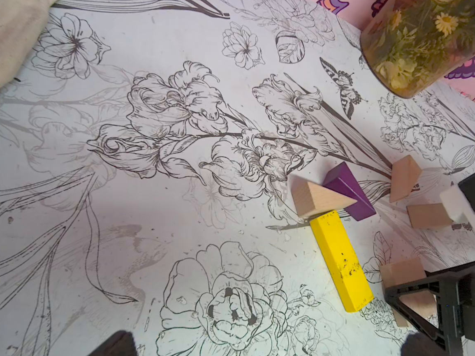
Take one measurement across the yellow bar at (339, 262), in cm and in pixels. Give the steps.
Actual size: about 3.2 cm
Edge pixels: (328, 268), (356, 256)
Apparent size = sqrt((356 - 328)^2 + (268 - 256)^2) = 30 px
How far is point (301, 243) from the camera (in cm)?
27.4
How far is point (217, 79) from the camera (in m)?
0.294
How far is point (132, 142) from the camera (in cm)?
22.7
